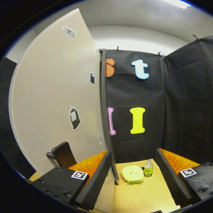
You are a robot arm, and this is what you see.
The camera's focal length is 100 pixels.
What's the z-distance of pixel (200,126) from the camera? [inches] Digits only.
18.9
What distance is pixel (151,128) from the camera at? [inches] Digits only.
36.4
How far is it from pixel (151,128) over to pixel (168,166)? [inches] Digits only.
37.9
